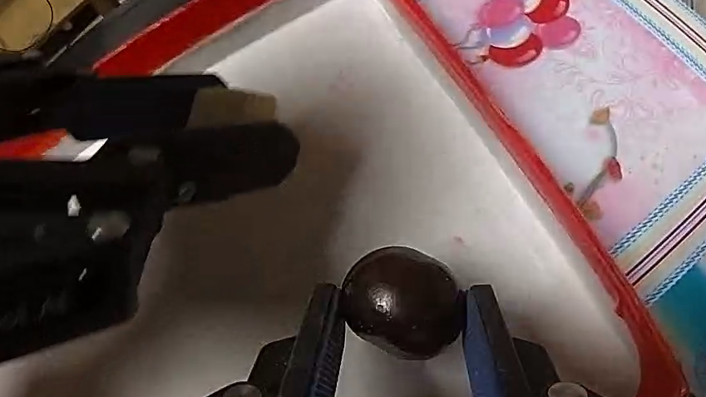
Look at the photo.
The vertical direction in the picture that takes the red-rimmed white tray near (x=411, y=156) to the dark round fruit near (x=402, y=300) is down.
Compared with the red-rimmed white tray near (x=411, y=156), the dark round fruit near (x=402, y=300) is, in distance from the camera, closer.
